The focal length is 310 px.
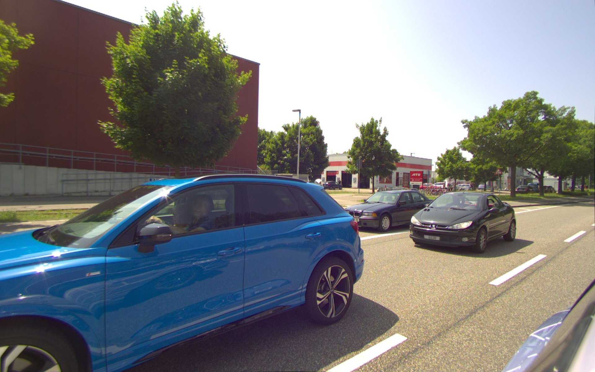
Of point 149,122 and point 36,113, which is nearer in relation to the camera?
point 149,122

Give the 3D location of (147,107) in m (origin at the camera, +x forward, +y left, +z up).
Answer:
(10.68, 5.08, 2.51)

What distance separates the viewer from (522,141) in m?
30.5

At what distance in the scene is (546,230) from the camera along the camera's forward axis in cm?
1063

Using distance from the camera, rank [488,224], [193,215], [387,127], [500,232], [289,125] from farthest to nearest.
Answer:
[289,125] → [387,127] → [500,232] → [488,224] → [193,215]

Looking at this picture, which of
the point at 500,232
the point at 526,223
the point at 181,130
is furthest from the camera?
the point at 526,223

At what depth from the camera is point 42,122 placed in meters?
19.4

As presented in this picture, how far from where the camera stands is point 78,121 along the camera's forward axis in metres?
20.6

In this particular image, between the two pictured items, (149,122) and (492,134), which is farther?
(492,134)

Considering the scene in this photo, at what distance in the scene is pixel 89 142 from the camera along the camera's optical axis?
2101 centimetres

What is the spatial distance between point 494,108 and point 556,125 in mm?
5761

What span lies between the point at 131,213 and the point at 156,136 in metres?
10.9

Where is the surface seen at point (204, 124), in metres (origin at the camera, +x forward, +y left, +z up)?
(12.23, 3.51, 2.20)

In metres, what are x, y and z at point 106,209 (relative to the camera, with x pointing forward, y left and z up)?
(3.27, 2.00, -0.28)

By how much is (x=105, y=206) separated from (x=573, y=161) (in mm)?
57502

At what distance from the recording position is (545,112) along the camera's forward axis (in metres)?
31.1

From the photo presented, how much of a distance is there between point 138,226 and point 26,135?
21.5 m

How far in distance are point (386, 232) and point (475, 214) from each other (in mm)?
3026

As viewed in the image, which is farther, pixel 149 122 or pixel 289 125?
pixel 289 125

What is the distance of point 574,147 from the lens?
3080 centimetres

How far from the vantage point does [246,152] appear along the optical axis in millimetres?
28915

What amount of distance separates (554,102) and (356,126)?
20.0 m

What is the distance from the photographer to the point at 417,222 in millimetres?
7545
